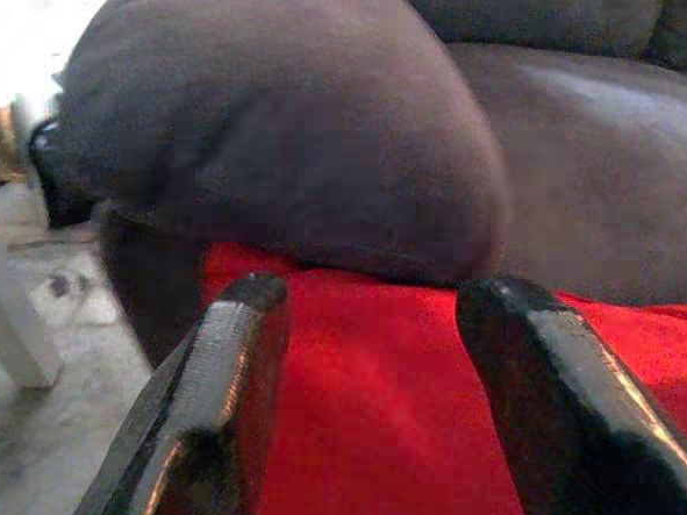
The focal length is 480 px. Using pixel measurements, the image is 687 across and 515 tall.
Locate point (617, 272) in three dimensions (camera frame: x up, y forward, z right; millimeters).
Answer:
(-12, 354, 211)

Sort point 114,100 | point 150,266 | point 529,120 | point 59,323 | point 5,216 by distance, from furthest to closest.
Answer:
point 5,216
point 59,323
point 529,120
point 150,266
point 114,100

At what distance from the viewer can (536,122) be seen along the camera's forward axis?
456mm

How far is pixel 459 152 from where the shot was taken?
24.7 centimetres

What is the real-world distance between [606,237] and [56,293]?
84.0cm

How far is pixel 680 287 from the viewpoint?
14.17 inches

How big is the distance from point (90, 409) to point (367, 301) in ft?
2.051

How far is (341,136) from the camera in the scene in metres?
0.212

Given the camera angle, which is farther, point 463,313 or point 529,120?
point 529,120

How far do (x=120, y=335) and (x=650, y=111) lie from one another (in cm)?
80.3

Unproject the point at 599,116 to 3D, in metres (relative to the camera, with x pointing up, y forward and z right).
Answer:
(0.145, 0.473, 0.263)

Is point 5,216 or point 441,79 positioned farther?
point 5,216

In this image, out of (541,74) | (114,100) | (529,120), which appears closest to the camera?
(114,100)

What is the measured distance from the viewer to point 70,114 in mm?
199

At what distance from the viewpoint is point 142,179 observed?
204 millimetres

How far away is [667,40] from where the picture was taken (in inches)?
29.66

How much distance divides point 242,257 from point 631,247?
1.012 feet

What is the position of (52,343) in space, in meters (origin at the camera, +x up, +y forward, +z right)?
(-0.127, 0.682, -0.429)

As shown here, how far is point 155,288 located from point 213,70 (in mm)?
141

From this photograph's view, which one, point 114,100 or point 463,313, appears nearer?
point 463,313

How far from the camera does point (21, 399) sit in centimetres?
66.9

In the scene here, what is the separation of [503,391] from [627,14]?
851 mm

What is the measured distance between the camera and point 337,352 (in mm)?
228
